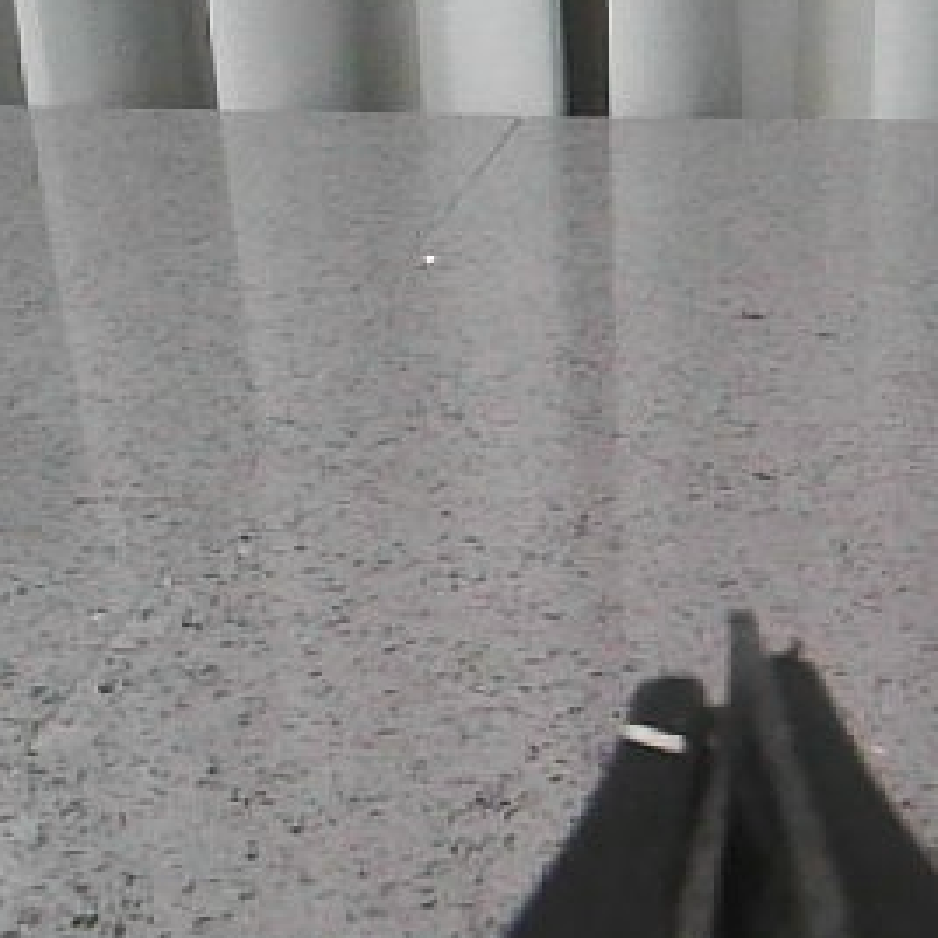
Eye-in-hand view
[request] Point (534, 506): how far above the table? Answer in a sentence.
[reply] Relative to the table, the height of point (534, 506) is 0.000 metres.
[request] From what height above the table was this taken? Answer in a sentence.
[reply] The camera is 0.175 metres above the table.
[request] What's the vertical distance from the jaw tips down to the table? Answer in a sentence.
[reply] To bring its tips level with the table, the hand must descend 0.104 metres.
